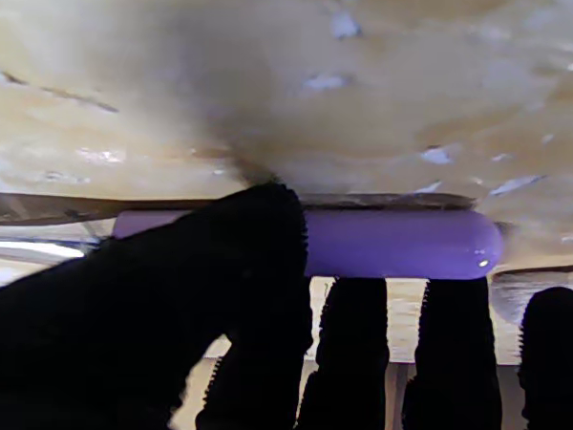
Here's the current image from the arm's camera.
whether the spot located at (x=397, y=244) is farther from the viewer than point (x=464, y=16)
Yes.

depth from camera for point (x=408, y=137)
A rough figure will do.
The camera is 3 in from point (x=408, y=137).

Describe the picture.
Black gripper fingers are around a glossy purple handle with a shiny metallic part at its left, against a mottled tan and cream surface.

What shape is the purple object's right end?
It is smoothly rounded.

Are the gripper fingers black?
Yes, the gripper fingers are black.

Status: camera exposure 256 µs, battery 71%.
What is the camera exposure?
The camera exposure is 256 µs.

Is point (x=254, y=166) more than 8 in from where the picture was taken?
No.

